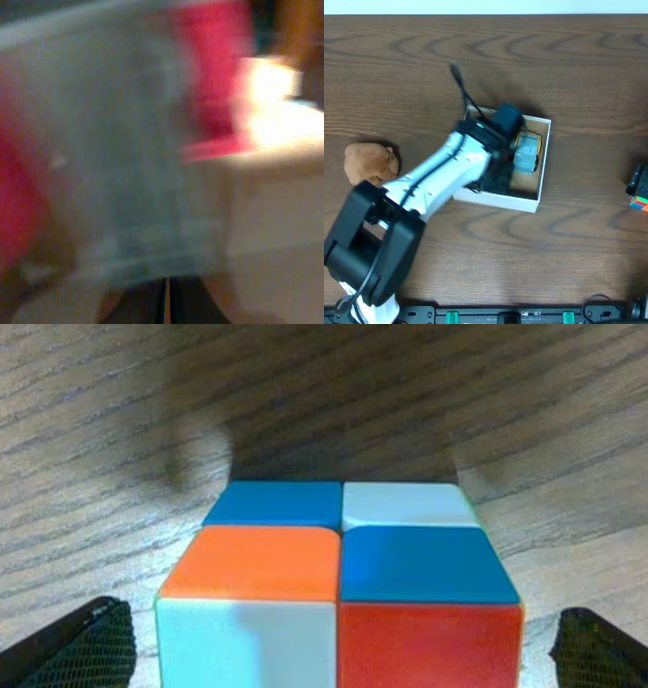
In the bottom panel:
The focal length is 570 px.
Is the gap between the fingertips and the cube @ [337, 627] smaller than 1 centimetre? Reply YES or NO.
NO
